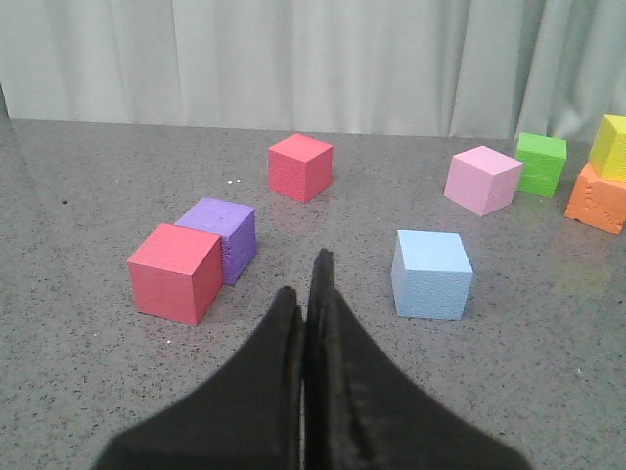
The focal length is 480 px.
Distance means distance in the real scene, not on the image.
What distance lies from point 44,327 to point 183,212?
20.5 centimetres

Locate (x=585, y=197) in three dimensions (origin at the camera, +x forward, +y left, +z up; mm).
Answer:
(583, -327, 19)

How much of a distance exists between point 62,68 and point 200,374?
60.3cm

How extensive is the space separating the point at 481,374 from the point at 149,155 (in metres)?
0.543

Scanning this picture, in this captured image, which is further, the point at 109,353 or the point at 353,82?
the point at 353,82

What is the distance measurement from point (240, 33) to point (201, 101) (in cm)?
12.8

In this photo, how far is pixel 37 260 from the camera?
503 mm

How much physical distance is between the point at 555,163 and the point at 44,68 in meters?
0.770

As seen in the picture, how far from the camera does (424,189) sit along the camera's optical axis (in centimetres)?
65.7

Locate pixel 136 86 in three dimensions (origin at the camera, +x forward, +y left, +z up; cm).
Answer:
(77.6, 28.5, 20.4)

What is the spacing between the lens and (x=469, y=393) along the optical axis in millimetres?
386

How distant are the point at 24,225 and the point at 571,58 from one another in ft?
2.610

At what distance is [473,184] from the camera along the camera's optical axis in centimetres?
59.8

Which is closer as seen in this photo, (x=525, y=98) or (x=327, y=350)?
(x=327, y=350)

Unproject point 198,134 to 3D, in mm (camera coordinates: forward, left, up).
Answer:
(782, 188, 128)

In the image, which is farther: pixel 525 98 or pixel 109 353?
pixel 525 98

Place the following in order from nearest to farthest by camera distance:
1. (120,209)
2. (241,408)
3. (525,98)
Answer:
1. (241,408)
2. (120,209)
3. (525,98)

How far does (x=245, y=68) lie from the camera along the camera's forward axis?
2.483 ft

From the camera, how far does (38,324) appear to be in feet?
1.412

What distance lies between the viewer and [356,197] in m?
0.633

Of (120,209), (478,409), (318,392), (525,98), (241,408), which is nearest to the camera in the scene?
(241,408)

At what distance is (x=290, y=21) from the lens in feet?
2.372

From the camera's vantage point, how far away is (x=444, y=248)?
44.8 cm
